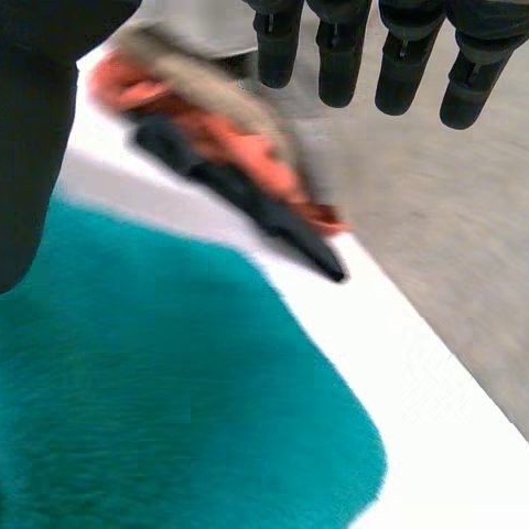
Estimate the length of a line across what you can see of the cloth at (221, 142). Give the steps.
True size: about 30.2 cm
Opposite edges: (95, 68), (331, 207)
Size in the image = sqrt((331 - 95)^2 + (207 - 68)^2) = 274 px
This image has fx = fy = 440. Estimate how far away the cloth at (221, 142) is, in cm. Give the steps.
Depth = focal length * true size / size in the image = 440 * 30.2 / 274 = 48.5 cm
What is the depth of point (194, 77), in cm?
44.7
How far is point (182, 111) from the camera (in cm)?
47.5
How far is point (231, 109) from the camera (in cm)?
45.9
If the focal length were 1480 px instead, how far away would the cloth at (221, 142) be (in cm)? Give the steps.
Depth = focal length * true size / size in the image = 1480 * 30.2 / 274 = 163.1 cm
